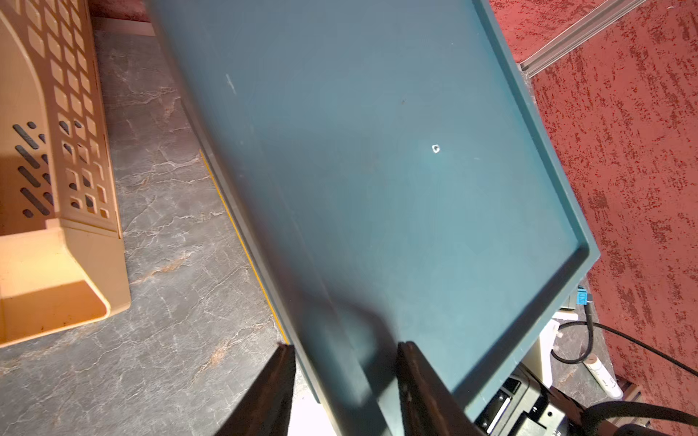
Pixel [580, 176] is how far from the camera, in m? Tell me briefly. Pixel [580, 176] has a depth from the camera of 0.578 m.
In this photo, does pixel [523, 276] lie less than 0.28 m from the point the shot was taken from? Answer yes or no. yes
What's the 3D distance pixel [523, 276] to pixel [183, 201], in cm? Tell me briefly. Going straight from pixel [523, 276] to pixel [183, 201] covers 31.3 cm.
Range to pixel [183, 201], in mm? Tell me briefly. In this image, the depth of pixel [183, 201] is roughly 271 mm.
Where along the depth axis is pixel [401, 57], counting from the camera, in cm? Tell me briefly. Along the camera's viewing axis, pixel [401, 57] is 12.4 cm out.
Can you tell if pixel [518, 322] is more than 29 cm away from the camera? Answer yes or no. no
